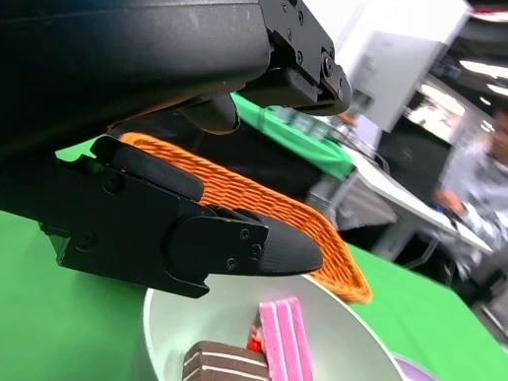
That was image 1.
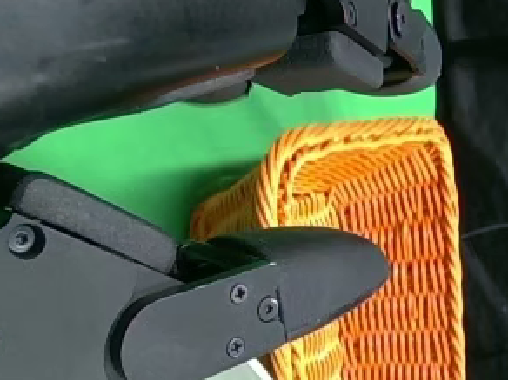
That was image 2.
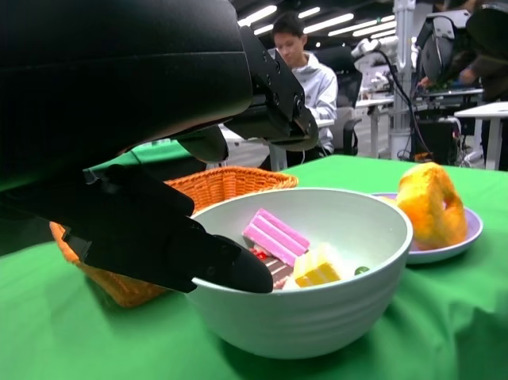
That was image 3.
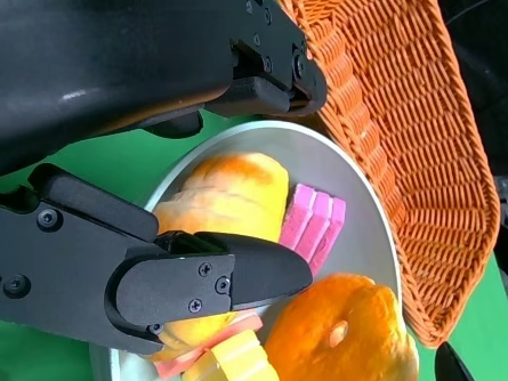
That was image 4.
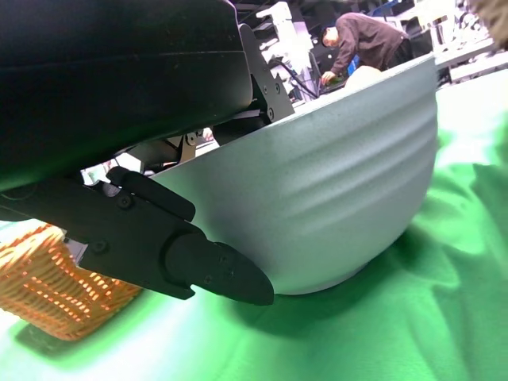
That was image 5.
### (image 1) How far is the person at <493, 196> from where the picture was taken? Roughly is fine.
149 centimetres.

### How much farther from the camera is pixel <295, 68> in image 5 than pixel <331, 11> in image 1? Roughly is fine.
65 centimetres.

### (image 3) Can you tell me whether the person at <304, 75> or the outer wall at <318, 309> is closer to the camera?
The outer wall.

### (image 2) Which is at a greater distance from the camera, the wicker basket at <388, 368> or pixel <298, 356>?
The wicker basket at <388, 368>.

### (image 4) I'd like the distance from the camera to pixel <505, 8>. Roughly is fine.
81 centimetres.

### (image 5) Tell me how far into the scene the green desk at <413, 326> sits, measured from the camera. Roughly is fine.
13 centimetres.

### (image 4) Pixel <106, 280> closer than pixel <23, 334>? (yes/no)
Yes.

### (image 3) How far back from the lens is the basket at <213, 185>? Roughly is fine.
53 centimetres.

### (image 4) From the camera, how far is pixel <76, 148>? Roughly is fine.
25 centimetres.

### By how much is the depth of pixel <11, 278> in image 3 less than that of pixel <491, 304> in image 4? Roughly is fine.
17 centimetres.

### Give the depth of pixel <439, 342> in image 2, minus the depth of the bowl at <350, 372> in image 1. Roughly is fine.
12 centimetres.

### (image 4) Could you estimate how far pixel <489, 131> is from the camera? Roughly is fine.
93 centimetres.

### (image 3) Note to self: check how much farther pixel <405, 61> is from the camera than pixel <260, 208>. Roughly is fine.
211 centimetres.

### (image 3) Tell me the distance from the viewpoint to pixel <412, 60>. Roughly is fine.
249 centimetres.

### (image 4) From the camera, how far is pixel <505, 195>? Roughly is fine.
94 centimetres.

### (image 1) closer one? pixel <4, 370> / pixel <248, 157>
Pixel <4, 370>.

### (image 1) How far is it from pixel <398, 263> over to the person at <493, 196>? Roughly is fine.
55 centimetres.

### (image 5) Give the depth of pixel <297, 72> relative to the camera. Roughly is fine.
265 centimetres.

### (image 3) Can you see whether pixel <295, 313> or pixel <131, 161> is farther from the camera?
Pixel <131, 161>.

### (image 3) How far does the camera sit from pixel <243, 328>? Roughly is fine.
20 centimetres.

